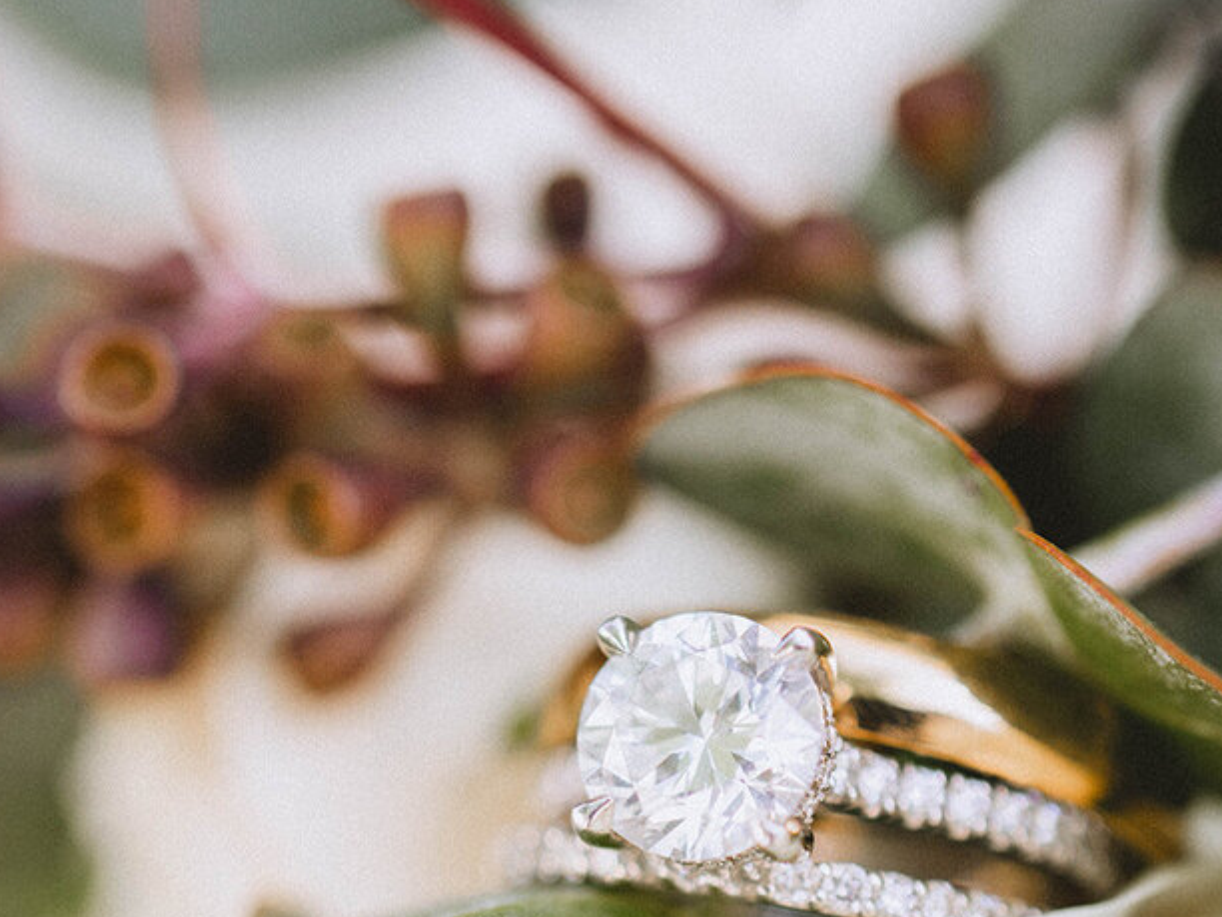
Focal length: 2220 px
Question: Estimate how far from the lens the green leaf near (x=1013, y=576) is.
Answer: Roughly 7.7 cm

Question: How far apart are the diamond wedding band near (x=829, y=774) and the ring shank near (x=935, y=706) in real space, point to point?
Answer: Roughly 0.4 cm

